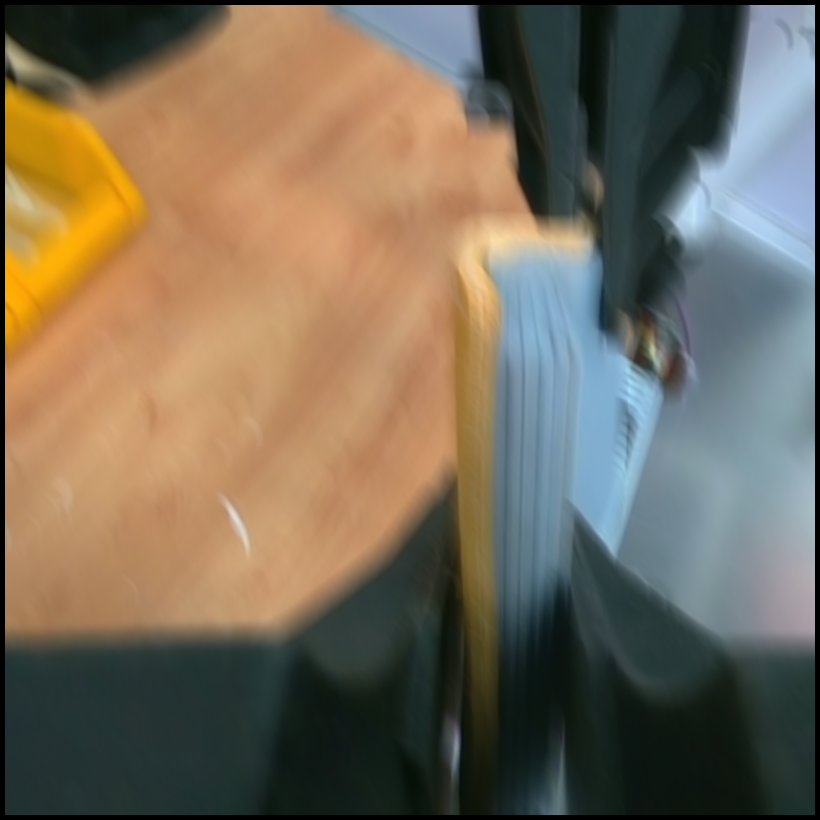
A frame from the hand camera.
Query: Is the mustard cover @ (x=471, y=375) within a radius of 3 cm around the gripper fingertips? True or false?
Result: false
